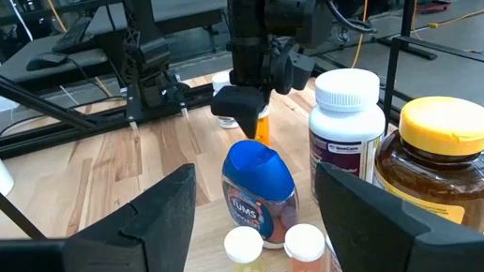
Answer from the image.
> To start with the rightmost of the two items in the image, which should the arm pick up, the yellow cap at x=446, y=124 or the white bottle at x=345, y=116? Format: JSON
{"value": "the yellow cap"}
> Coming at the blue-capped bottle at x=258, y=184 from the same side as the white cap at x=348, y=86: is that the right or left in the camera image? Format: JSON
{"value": "right"}
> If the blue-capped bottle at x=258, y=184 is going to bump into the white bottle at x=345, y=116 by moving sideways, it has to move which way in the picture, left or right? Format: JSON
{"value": "right"}
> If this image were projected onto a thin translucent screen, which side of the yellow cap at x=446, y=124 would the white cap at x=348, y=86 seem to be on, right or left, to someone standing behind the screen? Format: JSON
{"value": "right"}
